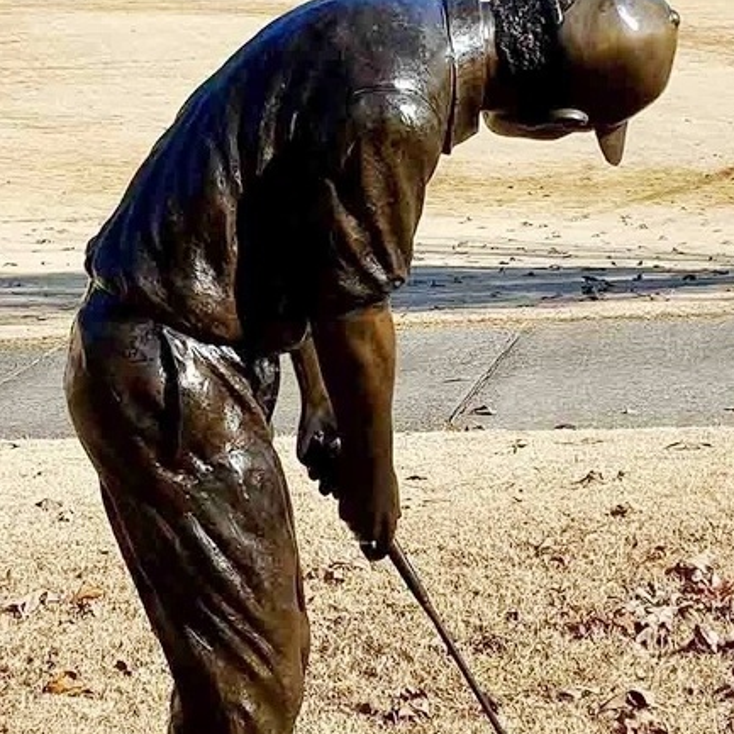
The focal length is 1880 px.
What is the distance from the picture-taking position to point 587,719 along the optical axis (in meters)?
6.10

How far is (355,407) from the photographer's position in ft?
11.0

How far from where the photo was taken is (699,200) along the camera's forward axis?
74.7ft

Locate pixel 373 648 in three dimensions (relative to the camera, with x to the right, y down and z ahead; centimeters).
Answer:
(3, 102, 676)

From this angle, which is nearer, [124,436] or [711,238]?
[124,436]

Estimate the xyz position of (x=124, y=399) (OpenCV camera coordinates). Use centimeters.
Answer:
(-45, 6, 346)

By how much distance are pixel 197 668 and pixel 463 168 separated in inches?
867

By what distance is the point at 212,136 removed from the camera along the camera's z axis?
3436mm

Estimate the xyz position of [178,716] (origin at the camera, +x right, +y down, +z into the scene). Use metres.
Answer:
(-0.37, 0.68, 3.65)

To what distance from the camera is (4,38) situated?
34.6 m

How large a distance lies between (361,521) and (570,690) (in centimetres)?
302

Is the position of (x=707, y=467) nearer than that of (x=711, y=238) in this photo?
Yes

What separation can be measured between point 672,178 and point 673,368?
1316 cm

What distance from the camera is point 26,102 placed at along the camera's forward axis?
2978cm

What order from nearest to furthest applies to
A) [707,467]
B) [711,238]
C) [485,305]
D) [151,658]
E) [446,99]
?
1. [446,99]
2. [151,658]
3. [707,467]
4. [485,305]
5. [711,238]

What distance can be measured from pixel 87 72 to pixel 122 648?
25761 mm

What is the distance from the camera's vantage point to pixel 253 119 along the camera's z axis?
3395 millimetres

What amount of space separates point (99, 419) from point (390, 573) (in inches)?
162

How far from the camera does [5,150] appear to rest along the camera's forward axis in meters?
26.9

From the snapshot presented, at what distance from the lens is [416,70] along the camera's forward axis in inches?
130

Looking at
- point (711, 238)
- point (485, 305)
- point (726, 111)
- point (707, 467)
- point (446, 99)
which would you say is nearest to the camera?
point (446, 99)

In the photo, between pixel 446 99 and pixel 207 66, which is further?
pixel 207 66

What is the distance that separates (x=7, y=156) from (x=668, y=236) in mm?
10481
